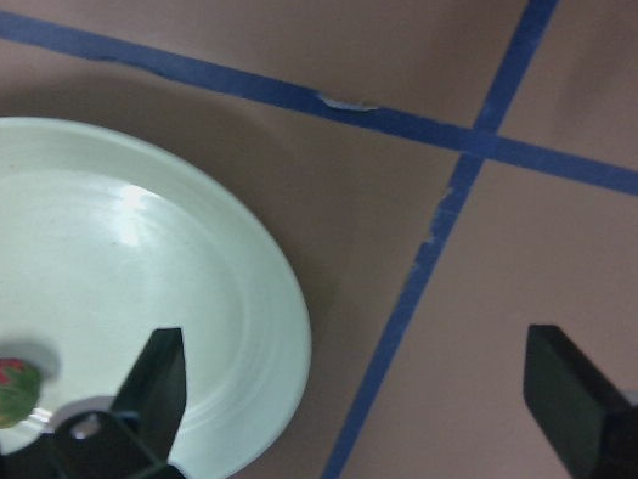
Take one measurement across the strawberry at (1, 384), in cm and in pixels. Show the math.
Physical size ≈ 2.9 cm
Edges: (1, 359), (1, 427)
Apparent size = 427 − 359 = 68 px
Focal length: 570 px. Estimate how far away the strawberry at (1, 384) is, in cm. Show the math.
Depth = focal length × physical size / apparent size = 570 × 2.9 / 68 = 24.3 cm
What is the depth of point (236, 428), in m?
0.266
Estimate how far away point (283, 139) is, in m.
0.214
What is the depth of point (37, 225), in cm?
22.4
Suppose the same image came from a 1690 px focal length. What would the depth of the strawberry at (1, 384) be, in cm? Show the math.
Depth = focal length × physical size / apparent size = 1690 × 2.9 / 68 = 72.1 cm
